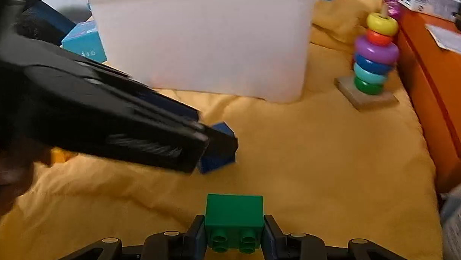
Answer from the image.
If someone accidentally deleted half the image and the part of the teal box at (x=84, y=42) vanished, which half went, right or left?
left
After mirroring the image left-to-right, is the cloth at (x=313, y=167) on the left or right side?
left
